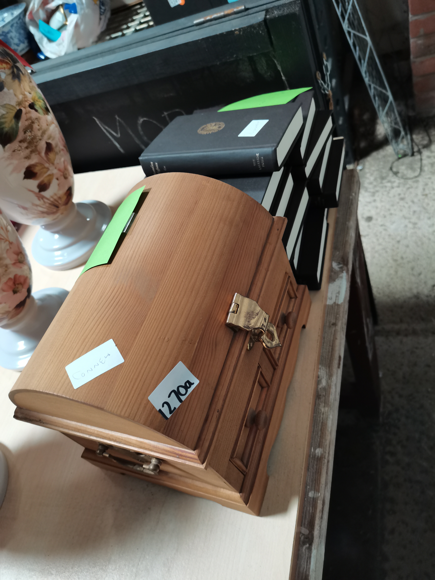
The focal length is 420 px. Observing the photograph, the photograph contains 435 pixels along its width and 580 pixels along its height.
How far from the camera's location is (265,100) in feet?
2.90

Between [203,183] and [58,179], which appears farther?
[58,179]

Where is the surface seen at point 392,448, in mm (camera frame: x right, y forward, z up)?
(508, 1220, -460)

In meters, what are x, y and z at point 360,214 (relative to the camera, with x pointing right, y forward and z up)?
(0.59, 1.72, 0.31)

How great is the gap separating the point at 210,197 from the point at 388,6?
1829 mm

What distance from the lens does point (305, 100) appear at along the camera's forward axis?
84 cm

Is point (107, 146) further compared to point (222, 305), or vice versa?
point (107, 146)

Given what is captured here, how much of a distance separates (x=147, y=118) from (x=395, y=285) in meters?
1.00

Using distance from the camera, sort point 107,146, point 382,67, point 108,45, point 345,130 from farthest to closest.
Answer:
point 382,67 > point 345,130 > point 107,146 > point 108,45

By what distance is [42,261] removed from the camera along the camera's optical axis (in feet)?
3.04

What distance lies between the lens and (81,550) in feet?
1.96

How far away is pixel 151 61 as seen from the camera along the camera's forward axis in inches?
41.1

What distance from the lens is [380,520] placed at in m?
1.12

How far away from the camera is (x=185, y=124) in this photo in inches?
33.5

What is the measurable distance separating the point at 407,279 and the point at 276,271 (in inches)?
39.9

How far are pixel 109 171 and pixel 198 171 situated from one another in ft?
1.62

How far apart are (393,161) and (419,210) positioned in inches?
12.3

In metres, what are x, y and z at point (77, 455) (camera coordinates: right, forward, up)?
(-0.23, 0.69, -0.27)

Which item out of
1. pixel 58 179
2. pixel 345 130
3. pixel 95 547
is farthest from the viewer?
pixel 345 130

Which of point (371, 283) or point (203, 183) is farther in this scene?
point (371, 283)

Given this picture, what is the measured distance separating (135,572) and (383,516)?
814 mm

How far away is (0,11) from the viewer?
1.36 meters

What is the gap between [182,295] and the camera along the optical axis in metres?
0.52
